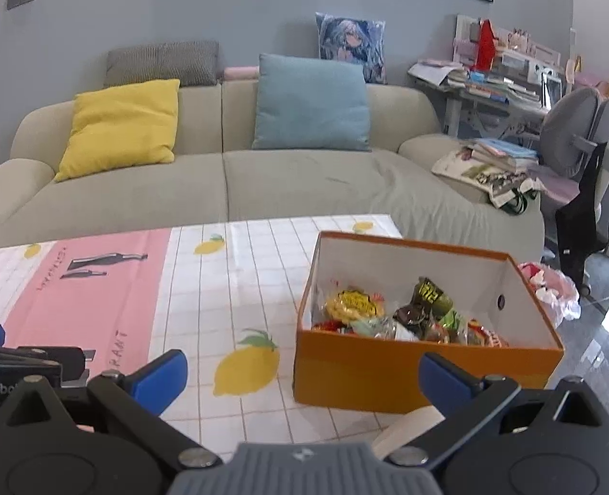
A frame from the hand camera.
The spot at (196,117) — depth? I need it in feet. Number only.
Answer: 4.3
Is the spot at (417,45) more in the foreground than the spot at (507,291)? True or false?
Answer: false
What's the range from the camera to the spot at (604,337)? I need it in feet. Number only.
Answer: 3.6
